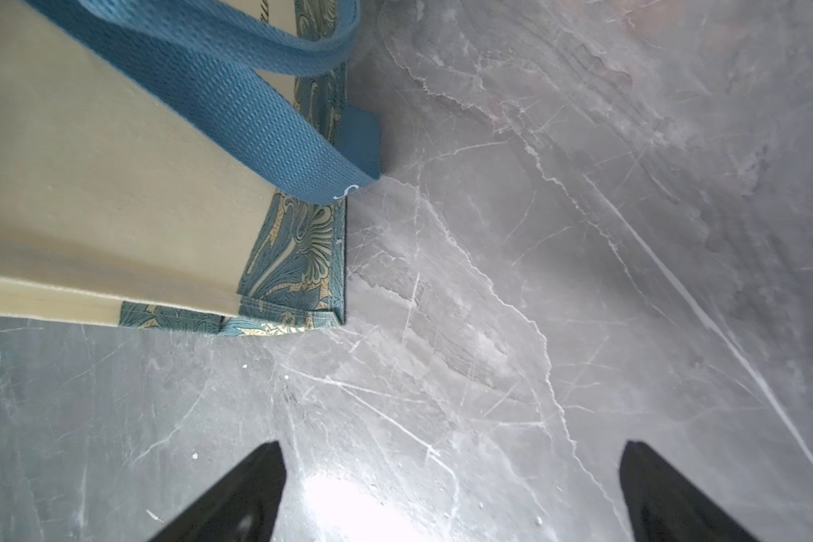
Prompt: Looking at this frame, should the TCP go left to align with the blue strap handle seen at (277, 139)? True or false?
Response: true

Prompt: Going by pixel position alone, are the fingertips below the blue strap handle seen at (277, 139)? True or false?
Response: True.

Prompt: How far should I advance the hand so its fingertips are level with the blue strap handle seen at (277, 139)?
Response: Still 98 millimetres.

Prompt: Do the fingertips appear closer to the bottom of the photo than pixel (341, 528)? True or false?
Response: False.

